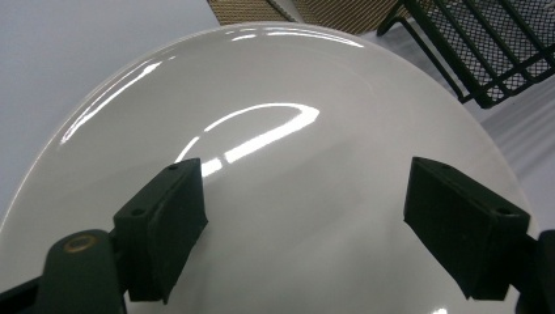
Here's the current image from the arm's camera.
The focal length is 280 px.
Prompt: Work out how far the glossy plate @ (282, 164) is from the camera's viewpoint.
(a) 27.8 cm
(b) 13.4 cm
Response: b

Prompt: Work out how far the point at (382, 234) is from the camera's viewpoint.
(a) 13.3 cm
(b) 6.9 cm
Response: a

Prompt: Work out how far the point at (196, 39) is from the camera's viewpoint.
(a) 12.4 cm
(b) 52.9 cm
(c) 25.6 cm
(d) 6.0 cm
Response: a

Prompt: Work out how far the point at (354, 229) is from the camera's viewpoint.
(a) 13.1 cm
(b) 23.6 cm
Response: a

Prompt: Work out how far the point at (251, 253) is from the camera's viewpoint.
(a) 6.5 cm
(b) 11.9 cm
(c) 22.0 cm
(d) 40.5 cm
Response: b

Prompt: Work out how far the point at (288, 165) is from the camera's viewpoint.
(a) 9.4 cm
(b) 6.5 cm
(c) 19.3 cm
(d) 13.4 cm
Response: d

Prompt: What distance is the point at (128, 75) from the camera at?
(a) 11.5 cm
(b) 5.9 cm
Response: a

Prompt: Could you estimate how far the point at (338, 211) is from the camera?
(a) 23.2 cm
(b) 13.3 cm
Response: b

